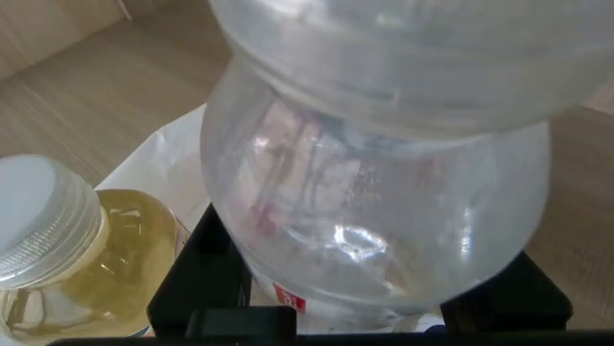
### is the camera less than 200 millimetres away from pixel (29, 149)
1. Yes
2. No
2.

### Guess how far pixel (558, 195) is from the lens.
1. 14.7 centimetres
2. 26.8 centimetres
2.

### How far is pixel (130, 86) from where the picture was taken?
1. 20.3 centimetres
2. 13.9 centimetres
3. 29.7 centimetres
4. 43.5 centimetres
4.

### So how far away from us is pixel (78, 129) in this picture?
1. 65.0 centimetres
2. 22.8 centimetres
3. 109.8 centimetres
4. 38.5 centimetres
4.

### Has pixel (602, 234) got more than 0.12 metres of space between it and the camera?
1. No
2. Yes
2.

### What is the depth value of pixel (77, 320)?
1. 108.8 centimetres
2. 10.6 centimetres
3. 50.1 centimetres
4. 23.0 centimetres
2.

